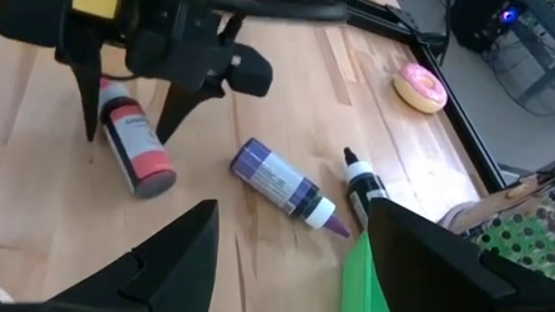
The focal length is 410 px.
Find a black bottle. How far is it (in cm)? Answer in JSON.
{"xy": [368, 185], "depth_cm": 39.0}
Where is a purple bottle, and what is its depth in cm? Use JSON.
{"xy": [286, 185], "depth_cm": 34.6}
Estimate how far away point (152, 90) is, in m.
0.392
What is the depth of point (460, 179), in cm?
51.9
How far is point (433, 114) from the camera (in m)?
0.595
